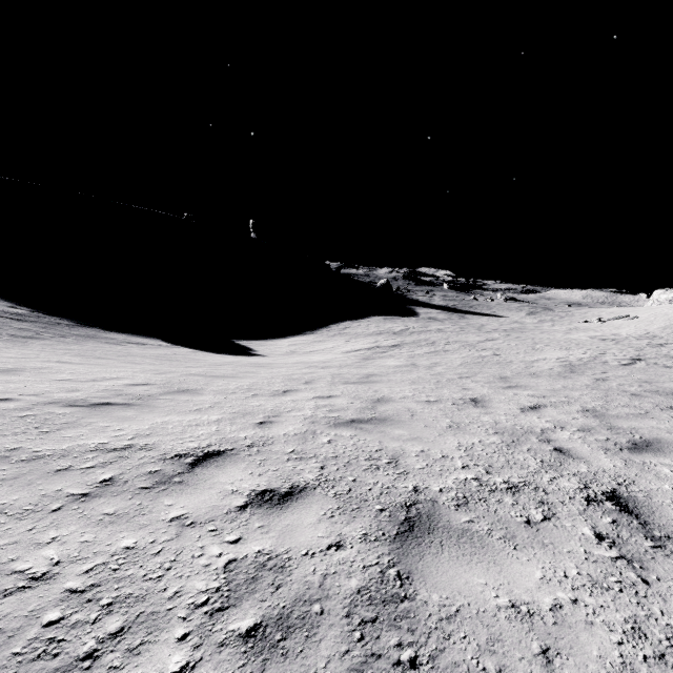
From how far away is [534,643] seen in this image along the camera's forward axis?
171 cm

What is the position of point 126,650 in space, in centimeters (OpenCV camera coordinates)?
(-95, 142, 152)

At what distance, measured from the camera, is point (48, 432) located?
4.04 metres

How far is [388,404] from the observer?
6.47 metres

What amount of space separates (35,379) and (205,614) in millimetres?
7724

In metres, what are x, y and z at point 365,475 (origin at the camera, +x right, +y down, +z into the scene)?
(0.29, 1.41, 3.41)

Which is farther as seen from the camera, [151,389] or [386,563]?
[151,389]

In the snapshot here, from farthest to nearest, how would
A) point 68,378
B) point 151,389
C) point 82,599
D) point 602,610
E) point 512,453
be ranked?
point 68,378, point 151,389, point 512,453, point 602,610, point 82,599

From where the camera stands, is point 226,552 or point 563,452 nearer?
point 226,552

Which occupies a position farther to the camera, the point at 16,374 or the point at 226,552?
the point at 16,374

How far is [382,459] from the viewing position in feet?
12.6

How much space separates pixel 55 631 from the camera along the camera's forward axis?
1585 mm

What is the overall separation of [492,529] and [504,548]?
220 millimetres

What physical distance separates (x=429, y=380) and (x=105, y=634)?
944cm

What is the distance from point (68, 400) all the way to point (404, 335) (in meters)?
27.1

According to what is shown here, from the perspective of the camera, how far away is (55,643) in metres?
1.53

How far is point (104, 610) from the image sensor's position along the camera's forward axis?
1.71 meters

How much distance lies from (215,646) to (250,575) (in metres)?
0.44

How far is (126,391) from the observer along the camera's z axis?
653cm

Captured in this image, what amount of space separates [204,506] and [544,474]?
11.6 feet

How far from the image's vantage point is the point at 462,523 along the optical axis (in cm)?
271

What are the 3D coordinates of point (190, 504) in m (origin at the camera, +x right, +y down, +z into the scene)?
(-1.16, 1.34, 2.69)

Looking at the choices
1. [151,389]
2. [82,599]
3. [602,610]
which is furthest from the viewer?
[151,389]
